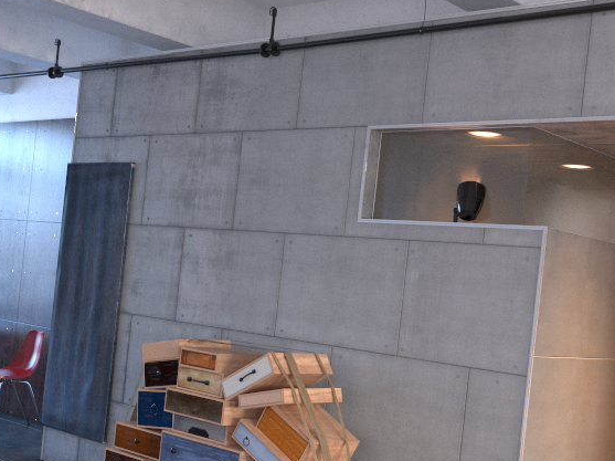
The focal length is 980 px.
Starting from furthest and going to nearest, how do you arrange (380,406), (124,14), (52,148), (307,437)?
(52,148)
(124,14)
(380,406)
(307,437)

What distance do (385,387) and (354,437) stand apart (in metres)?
0.37

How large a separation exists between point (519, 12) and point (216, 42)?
3053mm

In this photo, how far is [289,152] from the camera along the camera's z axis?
21.7ft

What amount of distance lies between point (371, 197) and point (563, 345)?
4.91 feet

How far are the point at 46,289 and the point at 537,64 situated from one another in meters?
6.18

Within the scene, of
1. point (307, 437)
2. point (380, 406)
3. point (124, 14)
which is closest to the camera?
point (307, 437)

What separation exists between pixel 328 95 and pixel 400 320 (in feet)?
5.16

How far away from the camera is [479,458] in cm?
541

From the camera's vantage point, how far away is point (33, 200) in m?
10.3

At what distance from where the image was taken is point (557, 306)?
18.0 feet

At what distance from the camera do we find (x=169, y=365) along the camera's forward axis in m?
6.14

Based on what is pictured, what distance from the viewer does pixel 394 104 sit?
6074 mm

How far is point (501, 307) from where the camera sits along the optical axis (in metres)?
5.44

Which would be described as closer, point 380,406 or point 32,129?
point 380,406

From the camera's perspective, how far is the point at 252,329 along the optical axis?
262 inches

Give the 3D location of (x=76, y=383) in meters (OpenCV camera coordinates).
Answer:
(-1.87, 1.23, 7.78)

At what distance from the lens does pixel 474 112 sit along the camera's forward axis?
5.70 m

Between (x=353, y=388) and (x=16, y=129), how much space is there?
6166 millimetres

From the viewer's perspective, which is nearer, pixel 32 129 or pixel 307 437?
pixel 307 437

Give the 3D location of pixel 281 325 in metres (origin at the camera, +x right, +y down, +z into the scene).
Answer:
(-0.18, 0.63, 6.48)

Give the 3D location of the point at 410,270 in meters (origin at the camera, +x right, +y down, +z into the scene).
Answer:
(0.61, 0.24, 5.86)

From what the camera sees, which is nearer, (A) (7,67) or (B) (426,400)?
(B) (426,400)
